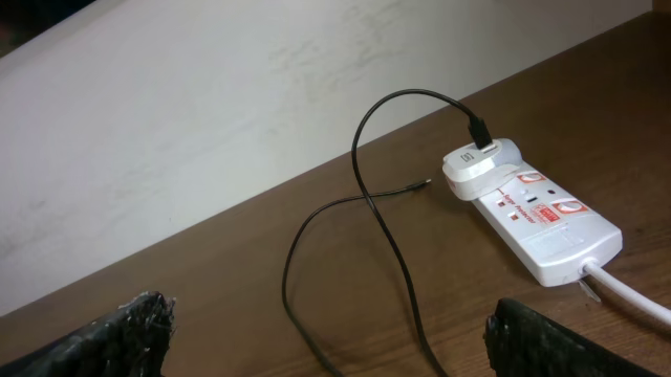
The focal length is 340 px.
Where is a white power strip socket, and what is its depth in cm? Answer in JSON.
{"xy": [556, 231], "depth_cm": 26.0}
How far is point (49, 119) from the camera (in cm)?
55.9
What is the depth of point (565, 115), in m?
0.422
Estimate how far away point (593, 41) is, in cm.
55.6
